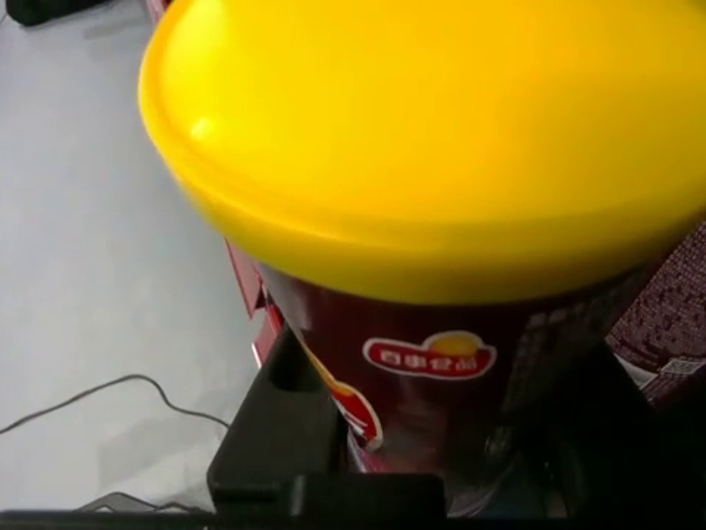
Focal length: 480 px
From where the picture was taken, the spot at (55, 245) is about 1.45 metres away.
From where the picture was taken, the spot at (33, 177) is about 1.64 metres away.
From where the picture was taken, the spot at (74, 159) is about 1.64 metres away.
From where the picture was taken, the spot at (128, 130) is about 1.68 metres away.
From where the picture was taken, the spot at (237, 361) is about 1.17 metres away.
From where the picture was taken, the spot at (27, 142) is about 1.74 metres away.
As far as I can tell, the spot at (700, 308) is 0.14 metres from the camera.
The straight-line distance between the spot at (74, 159) and the spot at (237, 361) is 0.98 metres.
